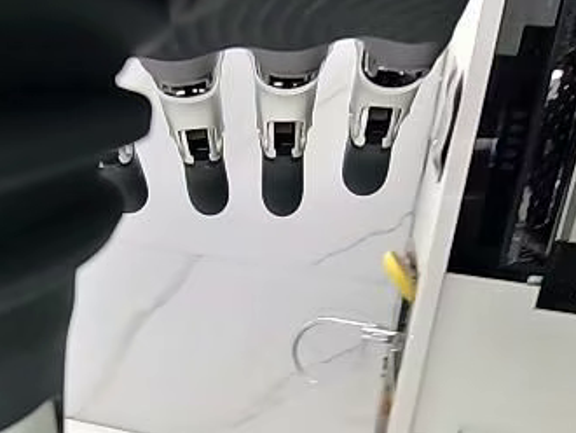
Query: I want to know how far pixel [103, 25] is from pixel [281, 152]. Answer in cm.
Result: 11.3 cm
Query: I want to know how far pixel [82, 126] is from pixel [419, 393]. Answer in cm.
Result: 132.4 cm
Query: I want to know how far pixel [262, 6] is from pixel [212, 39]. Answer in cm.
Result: 1.1 cm
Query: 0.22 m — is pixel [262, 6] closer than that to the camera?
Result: yes
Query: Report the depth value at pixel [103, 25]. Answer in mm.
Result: 62 mm
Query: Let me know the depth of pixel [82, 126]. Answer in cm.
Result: 6.4 cm
